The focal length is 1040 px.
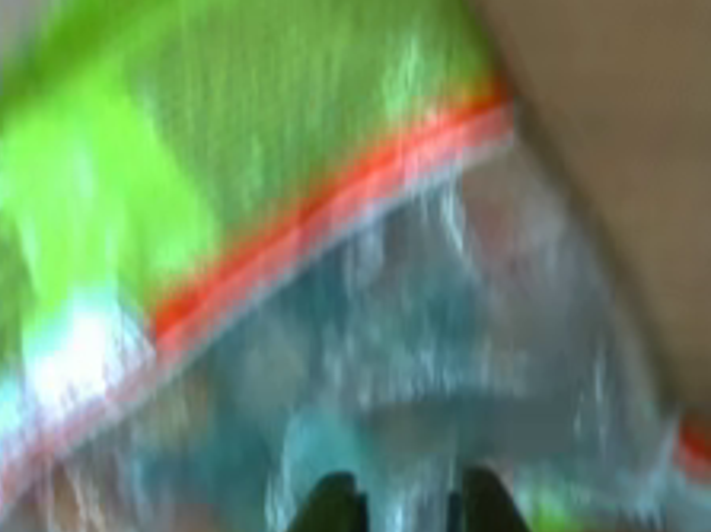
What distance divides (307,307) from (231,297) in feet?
0.049

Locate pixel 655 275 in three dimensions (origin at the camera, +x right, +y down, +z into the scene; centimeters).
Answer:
(6.2, 0.2, 21.1)

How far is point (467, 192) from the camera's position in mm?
207

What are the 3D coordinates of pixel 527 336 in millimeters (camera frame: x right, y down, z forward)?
(35, 14, 210)

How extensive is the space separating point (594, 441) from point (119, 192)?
0.107 m

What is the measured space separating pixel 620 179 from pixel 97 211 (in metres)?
0.104

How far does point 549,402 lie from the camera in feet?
0.694

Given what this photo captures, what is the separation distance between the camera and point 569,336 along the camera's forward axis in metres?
0.211

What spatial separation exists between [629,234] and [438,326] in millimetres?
43

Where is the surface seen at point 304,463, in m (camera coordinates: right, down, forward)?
(-0.010, 0.038, 0.210)

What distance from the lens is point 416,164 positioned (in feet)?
0.675

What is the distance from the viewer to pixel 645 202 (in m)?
0.209

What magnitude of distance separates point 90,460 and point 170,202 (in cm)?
5.3

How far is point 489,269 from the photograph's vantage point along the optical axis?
0.209m

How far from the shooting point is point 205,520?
211 millimetres

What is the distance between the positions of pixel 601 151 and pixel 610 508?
0.240 feet

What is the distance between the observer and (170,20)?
0.661 feet

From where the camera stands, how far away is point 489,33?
205 mm
